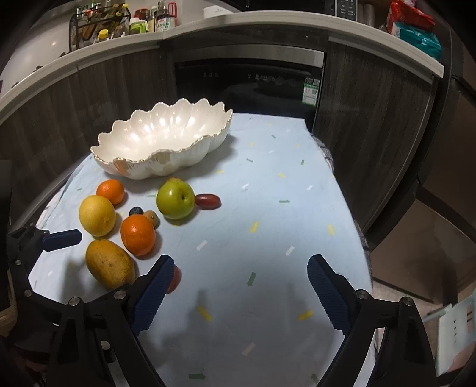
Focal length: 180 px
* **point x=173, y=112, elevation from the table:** 50 millimetres
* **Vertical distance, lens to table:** 170 millimetres
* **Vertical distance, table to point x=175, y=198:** 35 millimetres
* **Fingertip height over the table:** 51 millimetres
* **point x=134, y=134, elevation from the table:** 32 millimetres
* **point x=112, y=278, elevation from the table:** 28 millimetres
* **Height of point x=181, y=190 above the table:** 37 millimetres
